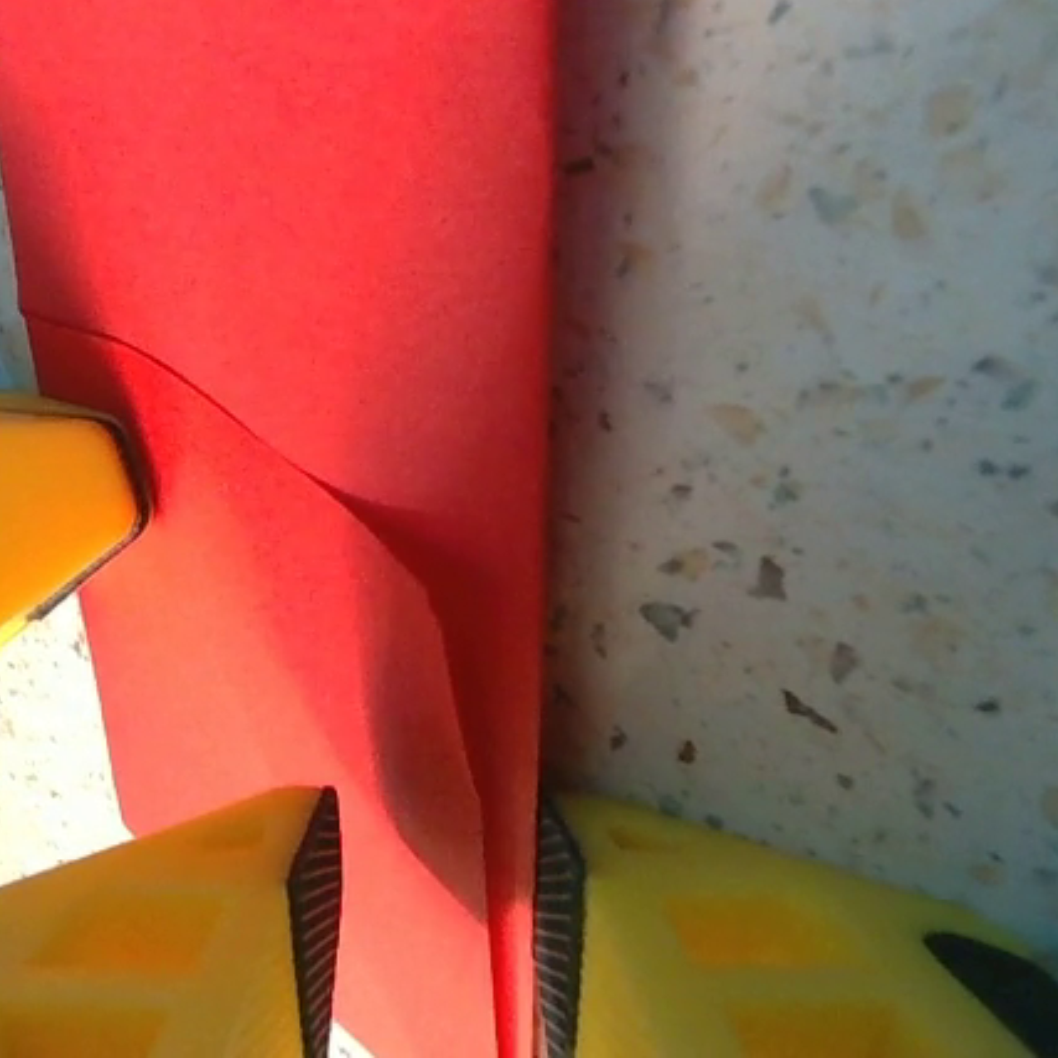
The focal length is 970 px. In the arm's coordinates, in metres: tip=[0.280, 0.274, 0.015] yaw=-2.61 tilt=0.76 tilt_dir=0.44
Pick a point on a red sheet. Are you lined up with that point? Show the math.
Red sheet: pixel (266, 85)
Where the gripper would land if lowered vertically: (468, 808)
Gap right in the image ≈ -0.024 m
Gap up in the image ≈ 0.066 m
Image right, in the arm's axes = (cos(yaw), sin(yaw)) = (cos(-2.61), sin(-2.61)) = (-0.862, -0.507)
Image up, in the arm's axes = (-sin(yaw), cos(yaw)) = (0.507, -0.862)
Move = gap right * image right + gap up * image up = -0.024 * (-0.862, -0.507) + 0.066 * (0.507, -0.862) = (0.054, -0.045) m
New position = tip + move = (0.280, 0.274) + (0.054, -0.045) = (0.334, 0.229) m
Distance to move = sqrt(0.054^2 + (-0.045)^2) = 0.070 m
Lined up (within 0.02 m)? 0.070 >= 0.02, so no
